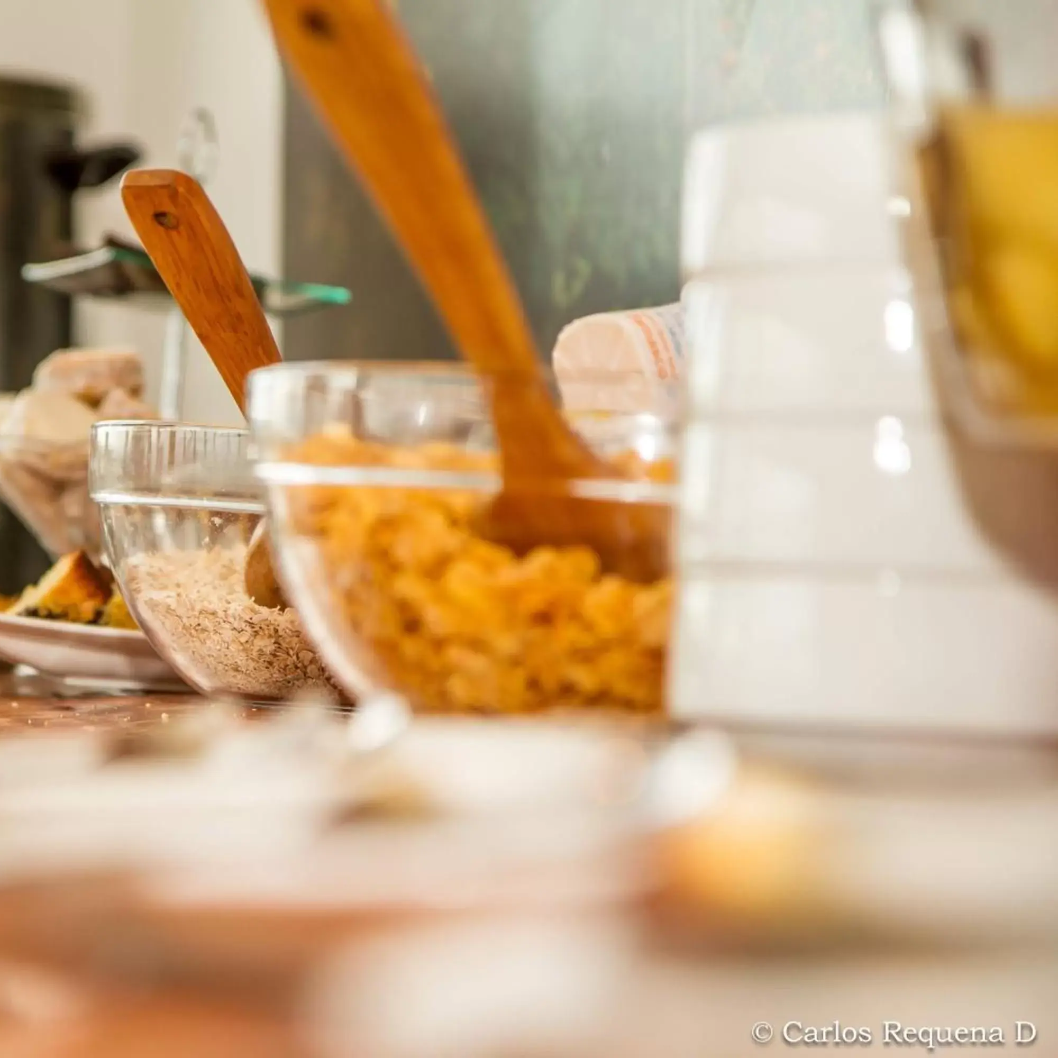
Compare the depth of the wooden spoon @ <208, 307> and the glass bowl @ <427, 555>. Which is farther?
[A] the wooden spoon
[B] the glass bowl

A

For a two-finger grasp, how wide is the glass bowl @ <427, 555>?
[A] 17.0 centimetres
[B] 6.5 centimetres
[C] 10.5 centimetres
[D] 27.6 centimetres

A

